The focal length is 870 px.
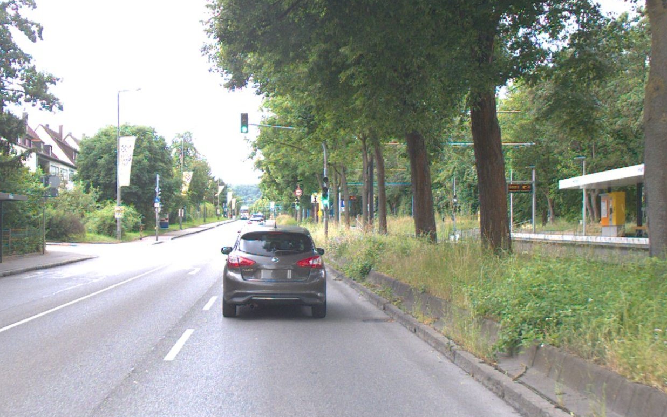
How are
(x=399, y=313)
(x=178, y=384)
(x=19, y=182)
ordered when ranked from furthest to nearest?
(x=19, y=182) → (x=399, y=313) → (x=178, y=384)

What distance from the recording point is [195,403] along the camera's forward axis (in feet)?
24.7

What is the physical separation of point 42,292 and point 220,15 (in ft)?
29.8

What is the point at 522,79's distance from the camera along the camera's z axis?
15358 millimetres

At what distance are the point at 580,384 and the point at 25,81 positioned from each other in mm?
26759

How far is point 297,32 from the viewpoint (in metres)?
18.8

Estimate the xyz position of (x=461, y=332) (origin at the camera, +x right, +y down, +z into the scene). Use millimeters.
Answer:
(1554, 1435, 10665)

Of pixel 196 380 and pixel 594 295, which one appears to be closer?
pixel 196 380

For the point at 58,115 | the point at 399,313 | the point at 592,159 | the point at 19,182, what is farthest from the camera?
the point at 592,159

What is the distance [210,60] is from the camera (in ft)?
61.3

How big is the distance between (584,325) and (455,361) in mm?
2110

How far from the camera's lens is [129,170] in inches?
2559

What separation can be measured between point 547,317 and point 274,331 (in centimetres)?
485

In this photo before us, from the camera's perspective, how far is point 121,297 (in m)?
18.0

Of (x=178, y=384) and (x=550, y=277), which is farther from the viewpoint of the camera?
(x=550, y=277)

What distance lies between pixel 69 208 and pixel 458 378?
2566 inches

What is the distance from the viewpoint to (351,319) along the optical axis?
1507 cm

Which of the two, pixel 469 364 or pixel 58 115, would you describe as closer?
pixel 469 364

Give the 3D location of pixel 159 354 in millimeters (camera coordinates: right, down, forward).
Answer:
(-2081, 1658, 10309)

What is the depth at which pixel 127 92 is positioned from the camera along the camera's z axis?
65.8 meters

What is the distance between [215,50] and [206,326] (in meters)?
7.10

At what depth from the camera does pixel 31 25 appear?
28.5 metres

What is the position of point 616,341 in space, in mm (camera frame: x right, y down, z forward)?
(2322, 1048, 7282)
